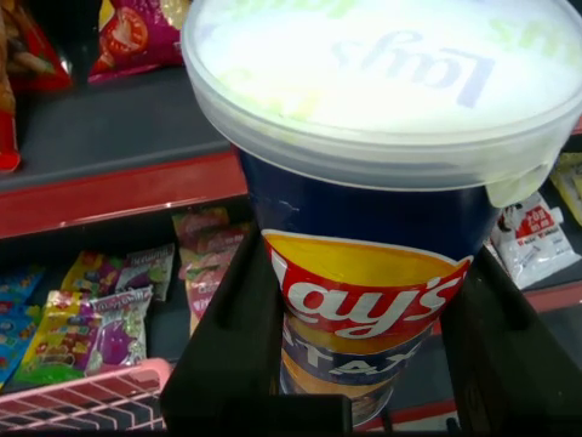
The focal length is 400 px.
Input: Which is the more distant of the blue chip can @ [364, 231] and the spot at [169, 276]? Answer in a sentence.
Output: It's the spot at [169, 276].
Input: Of the spot at [507, 228] and the cart @ [61, 406], is the latter farther from the camera? Reply YES or NO.
Output: NO
Input: what depth is the spot at [280, 298] at
(in m) Tell me briefly.
Output: Looks like 0.088 meters.
Input: I'd like the distance from the camera to the spot at [129, 373]. (in m) Answer in a sentence.
Output: I'd estimate 0.434 meters.
Input: Looking at this photo, what's the depth of the spot at [552, 215] (m)? Answer in a sentence.
Output: The camera is 0.681 meters from the spot at [552, 215].
Input: How far does the cart @ [61, 406] sit from the blue chip can @ [364, 231] (m)? Tell me briefly.
Output: Roughly 0.568 meters in a straight line.
Input: the depth at the spot at [500, 338] (m)? Tell me briefly.
Output: Looks like 0.068 meters.
